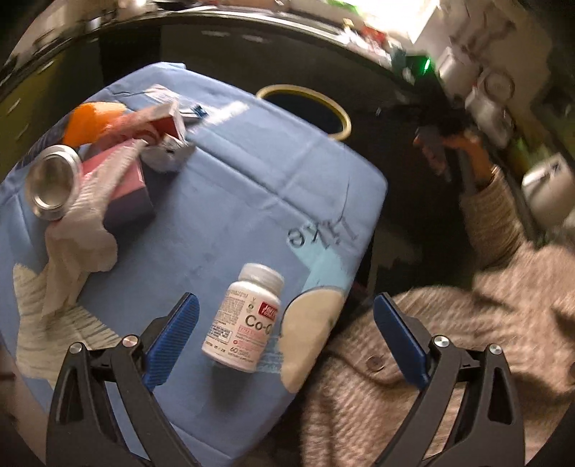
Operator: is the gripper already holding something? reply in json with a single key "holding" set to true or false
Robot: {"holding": false}
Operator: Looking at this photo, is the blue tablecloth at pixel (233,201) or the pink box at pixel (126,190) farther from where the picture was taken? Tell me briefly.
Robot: The more distant is the blue tablecloth.
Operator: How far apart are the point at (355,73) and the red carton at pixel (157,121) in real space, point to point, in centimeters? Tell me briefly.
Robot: ~71 centimetres
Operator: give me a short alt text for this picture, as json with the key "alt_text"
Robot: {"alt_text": "a gripper reaching over a blue-covered table with a white bottle in front and a pile of clutter on the left, with a person in a beige knit sleeve at the right"}
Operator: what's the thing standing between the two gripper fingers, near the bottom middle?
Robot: a white bottle with printed text
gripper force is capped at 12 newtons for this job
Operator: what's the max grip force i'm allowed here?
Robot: the grip force is capped at 12 newtons.
